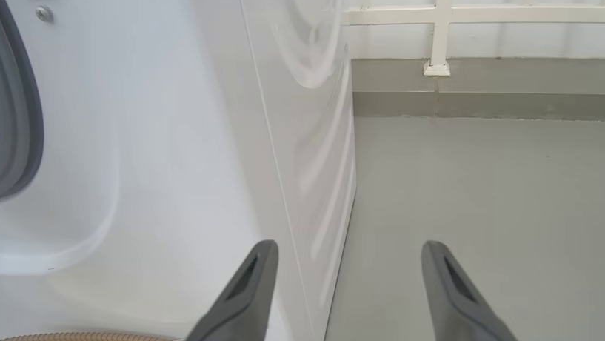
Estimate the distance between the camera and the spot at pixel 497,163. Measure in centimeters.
70.8 cm or so.
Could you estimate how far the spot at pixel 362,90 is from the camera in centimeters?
It's 89.2 cm away.
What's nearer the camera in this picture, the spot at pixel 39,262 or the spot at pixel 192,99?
That's the spot at pixel 192,99.
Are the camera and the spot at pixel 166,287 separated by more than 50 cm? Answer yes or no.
no
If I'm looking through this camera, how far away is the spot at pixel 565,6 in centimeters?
Looks like 78.4 cm.
